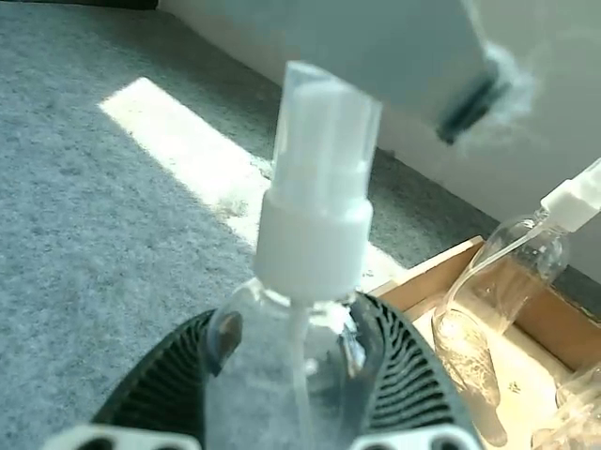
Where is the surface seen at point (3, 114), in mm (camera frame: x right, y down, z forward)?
(-243, -88, 334)

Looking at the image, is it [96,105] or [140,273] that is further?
[96,105]

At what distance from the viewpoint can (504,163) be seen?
42.1cm

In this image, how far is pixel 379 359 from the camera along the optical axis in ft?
0.317

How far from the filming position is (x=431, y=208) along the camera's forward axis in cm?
42.0

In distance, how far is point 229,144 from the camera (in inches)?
15.80

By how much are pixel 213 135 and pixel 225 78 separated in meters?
0.155

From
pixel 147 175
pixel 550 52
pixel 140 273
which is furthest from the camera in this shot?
pixel 550 52

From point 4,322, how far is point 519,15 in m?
0.439

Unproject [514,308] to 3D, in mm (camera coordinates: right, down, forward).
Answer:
(122, 50, 254)

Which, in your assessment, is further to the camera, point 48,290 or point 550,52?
point 550,52

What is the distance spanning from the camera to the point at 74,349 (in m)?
0.203

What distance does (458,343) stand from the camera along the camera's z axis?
279 millimetres

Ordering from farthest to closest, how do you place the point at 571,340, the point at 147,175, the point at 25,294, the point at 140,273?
1. the point at 147,175
2. the point at 571,340
3. the point at 140,273
4. the point at 25,294

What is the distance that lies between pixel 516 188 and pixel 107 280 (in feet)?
1.226

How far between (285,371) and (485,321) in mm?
233

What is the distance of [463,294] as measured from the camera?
0.927 ft

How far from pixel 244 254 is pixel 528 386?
201 millimetres

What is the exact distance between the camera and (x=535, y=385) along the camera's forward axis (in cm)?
27.0

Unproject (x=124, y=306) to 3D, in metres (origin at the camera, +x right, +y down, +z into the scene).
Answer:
(-0.101, 0.044, 0.230)

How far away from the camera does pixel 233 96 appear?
493 millimetres

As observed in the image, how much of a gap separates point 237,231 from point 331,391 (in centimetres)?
21.8

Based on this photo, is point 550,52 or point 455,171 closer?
point 550,52
